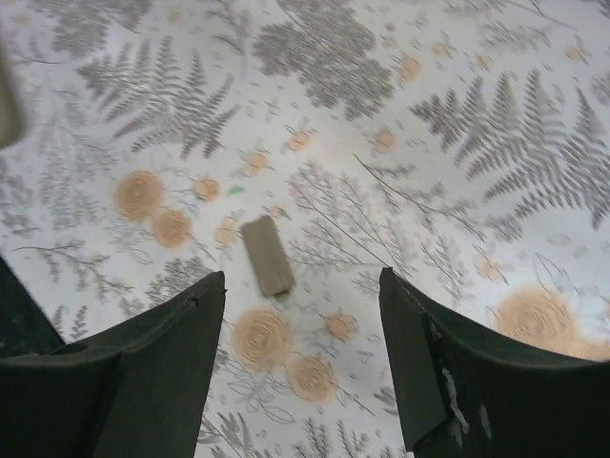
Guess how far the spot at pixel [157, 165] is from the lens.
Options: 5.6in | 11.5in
11.5in
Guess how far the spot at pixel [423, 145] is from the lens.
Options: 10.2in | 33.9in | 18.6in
10.2in
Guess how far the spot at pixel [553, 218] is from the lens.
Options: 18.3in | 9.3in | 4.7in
9.3in
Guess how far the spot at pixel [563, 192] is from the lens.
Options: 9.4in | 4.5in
9.4in
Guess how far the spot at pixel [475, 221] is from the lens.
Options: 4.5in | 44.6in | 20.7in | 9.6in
9.6in
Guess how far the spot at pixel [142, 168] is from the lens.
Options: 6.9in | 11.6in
11.6in
